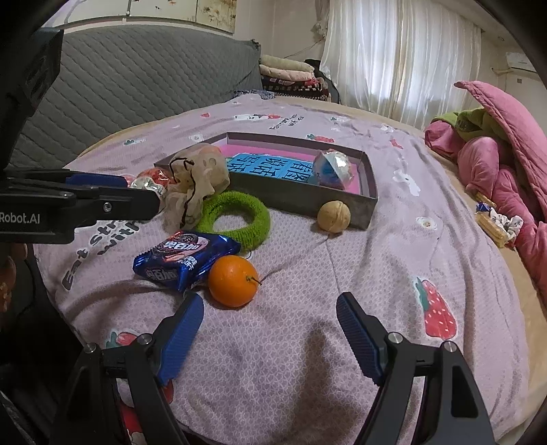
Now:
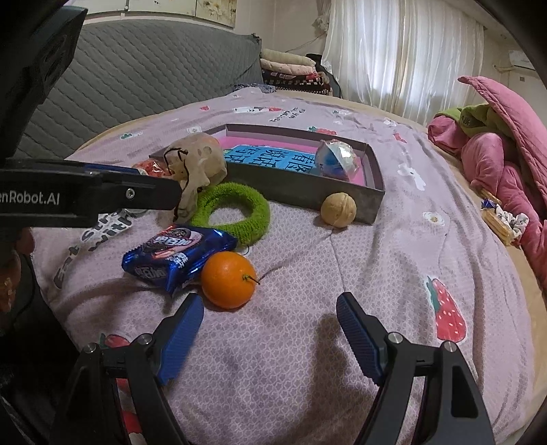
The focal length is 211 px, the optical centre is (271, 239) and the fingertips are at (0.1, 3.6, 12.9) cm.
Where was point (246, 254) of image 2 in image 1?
[248, 258]
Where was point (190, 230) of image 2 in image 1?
[197, 236]
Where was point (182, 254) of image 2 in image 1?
[192, 257]
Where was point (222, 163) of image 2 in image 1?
[225, 173]
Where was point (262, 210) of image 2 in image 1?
[263, 217]
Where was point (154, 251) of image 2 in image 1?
[164, 255]
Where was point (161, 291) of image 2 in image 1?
[171, 292]
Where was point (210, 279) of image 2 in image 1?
[217, 280]
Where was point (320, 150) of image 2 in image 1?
[317, 160]
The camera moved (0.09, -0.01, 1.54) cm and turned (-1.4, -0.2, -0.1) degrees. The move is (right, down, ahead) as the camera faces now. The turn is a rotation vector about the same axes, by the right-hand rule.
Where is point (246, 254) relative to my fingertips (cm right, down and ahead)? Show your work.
Same point in image 1: (248, 258)
Lens distortion: small
With the camera's turn undone = (248, 258) rotated by (1.4, 0.2, 0.1) degrees = (249, 253)
Disparity in x = 249 − 246 = 3 px, too small to triangulate
Depth ≈ 16.8 cm
Right of the camera = (x − centre x) × depth / focal length = (246 − 271) × 16.8 / 211 = -2.0 cm
Down from the camera = (y − centre y) × depth / focal length = (254 − 239) × 16.8 / 211 = 1.2 cm
Offset = (right, down, depth) − fingertips = (-2.0, 1.2, 16.8) − (0.1, 3.6, 12.9) = (-2.1, -2.4, 3.9) cm
Would the fingertips close on that exact spot? no
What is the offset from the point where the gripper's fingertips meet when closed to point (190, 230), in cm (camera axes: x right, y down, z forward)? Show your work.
Same point in image 1: (197, 236)
Lens distortion: small
With the camera's turn undone = (197, 236) rotated by (1.4, 0.2, 0.1) degrees = (198, 231)
Disparity in x = 198 − 190 = 8 px, too small to triangulate
Depth ≈ 15.3 cm
Right of the camera ≈ -6.2 cm
Down from the camera ≈ -0.7 cm
Offset = (right, down, depth) − fingertips = (-6.2, -0.7, 15.3) − (0.1, 3.6, 12.9) = (-6.3, -4.3, 2.4) cm
Would the fingertips close on that exact spot? no
